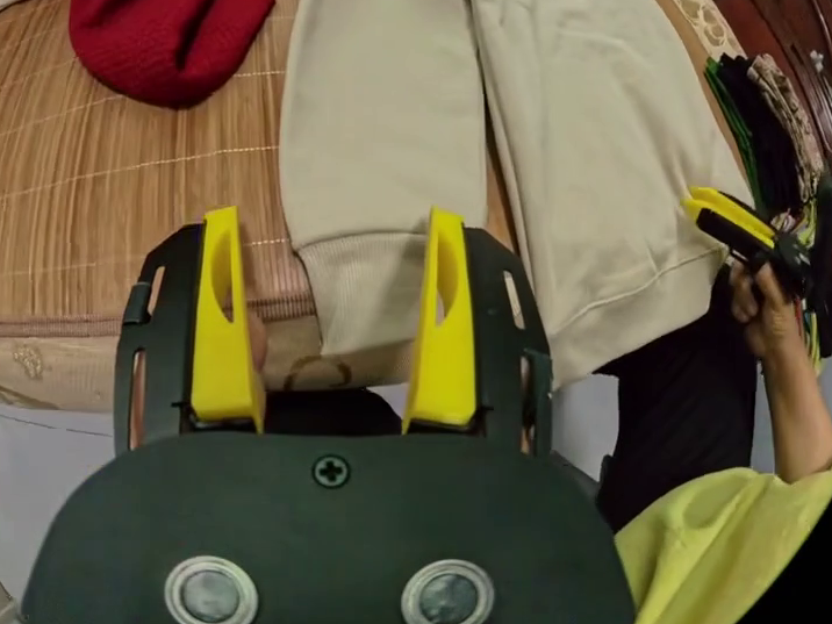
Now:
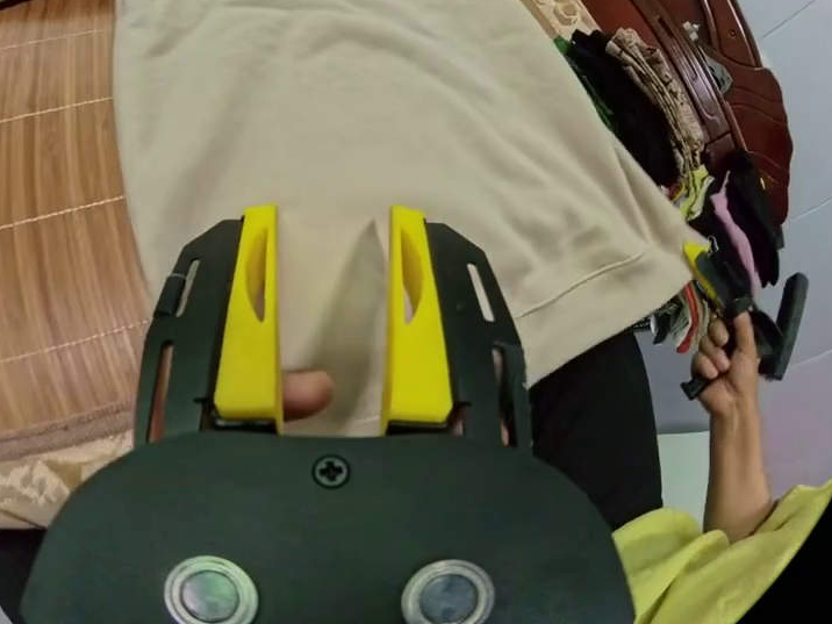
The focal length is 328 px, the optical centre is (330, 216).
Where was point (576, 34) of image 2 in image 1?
[724, 56]
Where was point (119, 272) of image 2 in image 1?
[473, 180]
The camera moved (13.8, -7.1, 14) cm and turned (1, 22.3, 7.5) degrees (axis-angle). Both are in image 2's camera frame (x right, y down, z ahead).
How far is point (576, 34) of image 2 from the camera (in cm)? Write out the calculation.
Same point in image 1: (724, 56)
Lens distortion: too large to triangulate
Depth ≈ 63.5 cm
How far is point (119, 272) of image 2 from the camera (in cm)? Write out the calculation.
Same point in image 1: (473, 180)
Lens distortion: too large to triangulate
Depth ≈ 17.4 cm
